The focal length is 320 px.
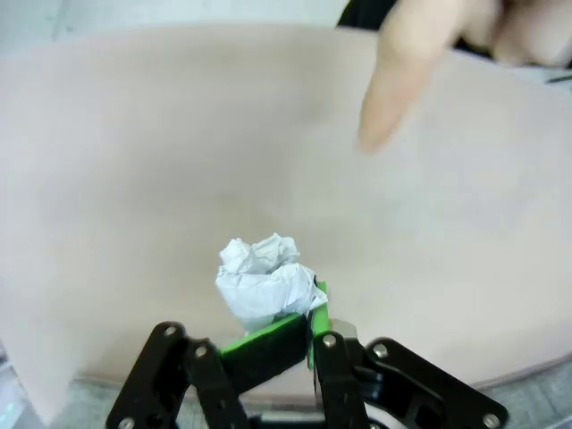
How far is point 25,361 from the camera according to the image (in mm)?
221

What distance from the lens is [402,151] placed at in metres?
0.184

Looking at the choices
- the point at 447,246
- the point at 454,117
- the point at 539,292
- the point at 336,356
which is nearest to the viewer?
the point at 336,356

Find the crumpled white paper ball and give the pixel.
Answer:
(262, 282)

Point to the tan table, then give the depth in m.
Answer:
(134, 178), 0.179 m

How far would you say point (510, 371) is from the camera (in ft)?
0.850

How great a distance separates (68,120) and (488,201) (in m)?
0.286

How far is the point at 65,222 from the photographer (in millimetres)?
184

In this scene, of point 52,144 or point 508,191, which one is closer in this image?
point 52,144

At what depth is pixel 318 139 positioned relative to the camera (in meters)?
0.179

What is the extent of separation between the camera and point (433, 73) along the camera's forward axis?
0.556 feet

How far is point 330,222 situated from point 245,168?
60mm

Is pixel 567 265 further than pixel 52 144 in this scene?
Yes

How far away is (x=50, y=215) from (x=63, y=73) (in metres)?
0.096

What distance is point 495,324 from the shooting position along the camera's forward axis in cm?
23.5

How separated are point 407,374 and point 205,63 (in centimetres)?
17.4

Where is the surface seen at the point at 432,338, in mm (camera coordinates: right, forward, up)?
(115, 232, -96)

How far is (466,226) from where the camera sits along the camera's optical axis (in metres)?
0.203

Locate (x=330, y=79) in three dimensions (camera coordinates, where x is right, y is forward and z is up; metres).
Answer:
(0.023, 0.168, 0.078)
